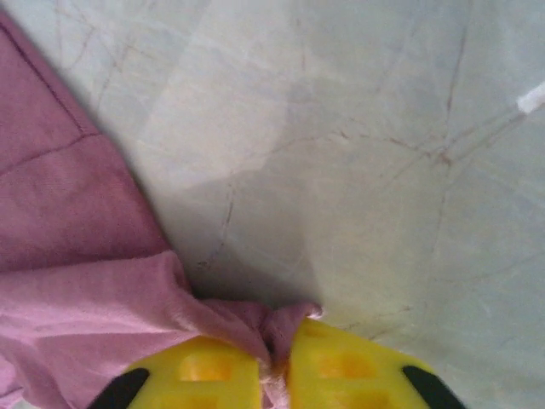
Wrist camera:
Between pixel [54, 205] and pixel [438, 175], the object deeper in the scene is pixel [54, 205].
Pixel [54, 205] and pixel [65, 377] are 9 centimetres apart.
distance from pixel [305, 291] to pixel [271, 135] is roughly 4 centimetres
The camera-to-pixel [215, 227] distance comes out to 8 centimetres.
